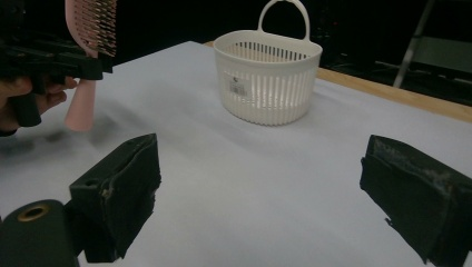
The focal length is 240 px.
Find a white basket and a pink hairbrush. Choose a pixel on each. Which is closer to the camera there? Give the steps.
White basket: at (267, 83), depth ≈ 31.5 cm
Pink hairbrush: at (90, 13), depth ≈ 22.9 cm
Compare the depths: 22.9 < 31.5
Answer: pink hairbrush
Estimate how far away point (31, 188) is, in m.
0.284
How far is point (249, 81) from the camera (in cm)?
32.0
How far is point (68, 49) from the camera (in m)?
0.272
